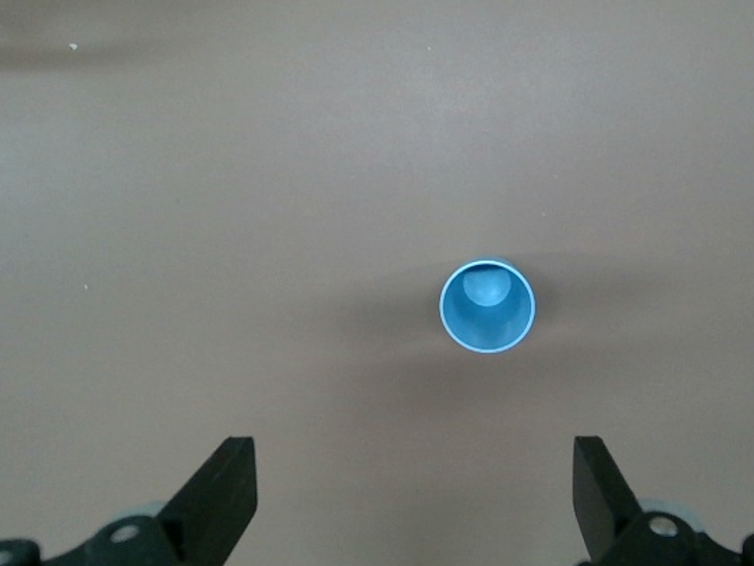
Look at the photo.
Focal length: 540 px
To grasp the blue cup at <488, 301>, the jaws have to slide right.
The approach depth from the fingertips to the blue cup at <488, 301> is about 38 cm.
